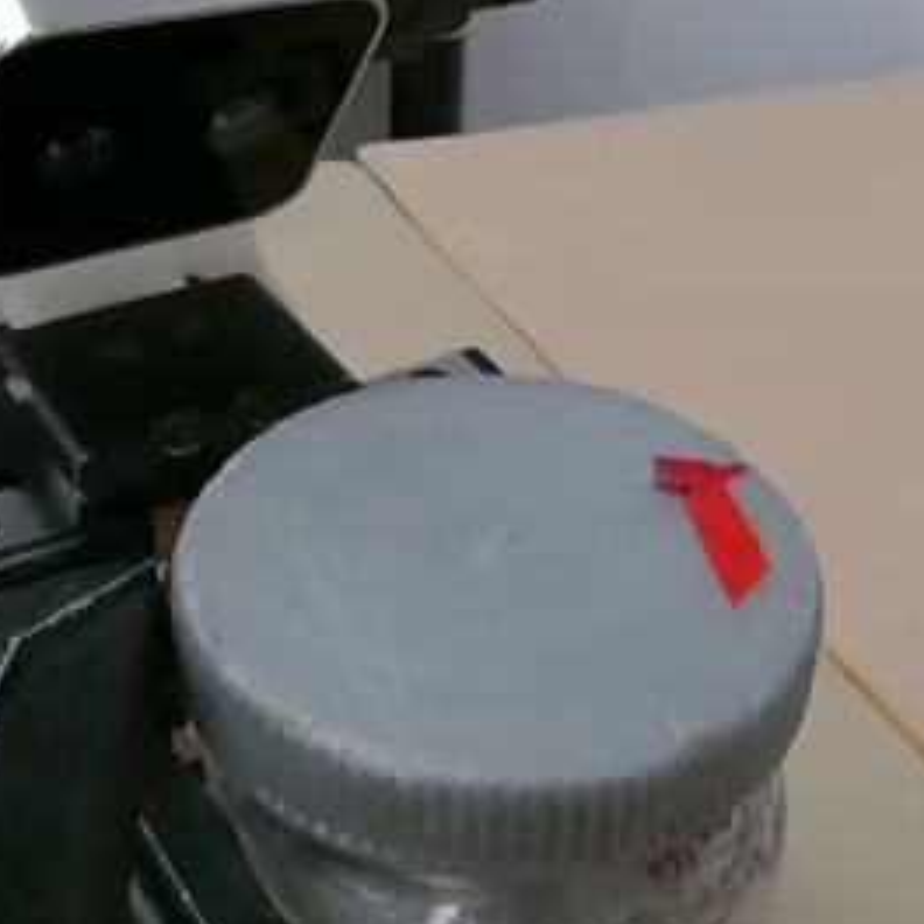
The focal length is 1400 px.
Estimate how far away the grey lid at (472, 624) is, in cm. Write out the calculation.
True span ≈ 4.3 cm
Edges: (176, 624), (820, 624)
Span in the image = 820 − 176 = 644 px
Distance = focal length × true span / span in the image = 1400 × 4.3 / 644 = 9.3 cm
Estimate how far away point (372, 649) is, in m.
0.089
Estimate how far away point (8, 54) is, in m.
0.113
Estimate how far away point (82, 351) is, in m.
0.158
